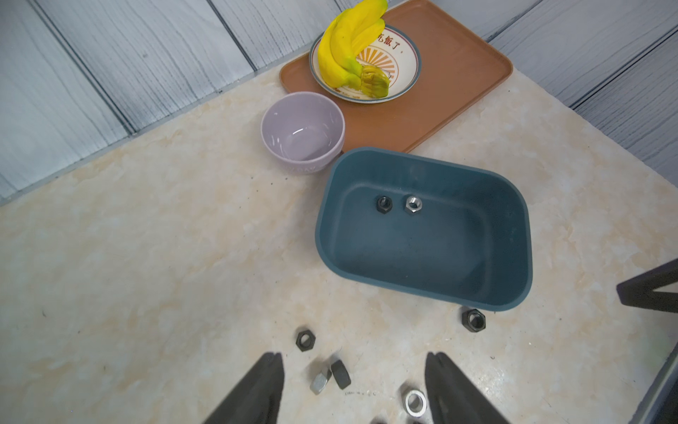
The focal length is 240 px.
the lilac bowl located at (302, 132) in-plane end effector correction (cm; use signs: + is right and up) ... (-6.8, +4.0)
